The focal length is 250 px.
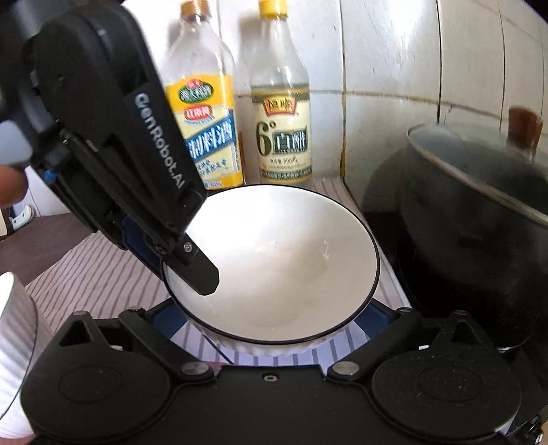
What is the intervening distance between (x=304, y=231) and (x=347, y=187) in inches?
8.00

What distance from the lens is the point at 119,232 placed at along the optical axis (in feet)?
0.379

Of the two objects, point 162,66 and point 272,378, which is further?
point 162,66

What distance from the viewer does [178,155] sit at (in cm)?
7.2

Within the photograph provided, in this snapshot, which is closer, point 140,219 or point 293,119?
point 140,219

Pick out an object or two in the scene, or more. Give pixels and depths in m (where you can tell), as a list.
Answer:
- bowl (284, 259): 0.153 m
- white ribbed dish (13, 369)

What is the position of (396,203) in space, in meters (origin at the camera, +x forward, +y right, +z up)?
(0.367, 0.199, 0.051)

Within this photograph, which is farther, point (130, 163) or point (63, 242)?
point (63, 242)

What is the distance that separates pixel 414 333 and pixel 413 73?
0.349 meters

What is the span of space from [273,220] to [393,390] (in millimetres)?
129

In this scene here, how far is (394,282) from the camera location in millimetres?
190

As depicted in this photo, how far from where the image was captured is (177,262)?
0.109 metres

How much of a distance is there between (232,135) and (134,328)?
0.233 meters

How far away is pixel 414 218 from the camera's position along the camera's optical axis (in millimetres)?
188

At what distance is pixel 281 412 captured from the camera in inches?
1.72

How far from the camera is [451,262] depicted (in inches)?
5.96

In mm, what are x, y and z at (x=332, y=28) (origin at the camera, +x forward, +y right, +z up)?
(233, 77, 258)

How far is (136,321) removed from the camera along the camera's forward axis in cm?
7.4
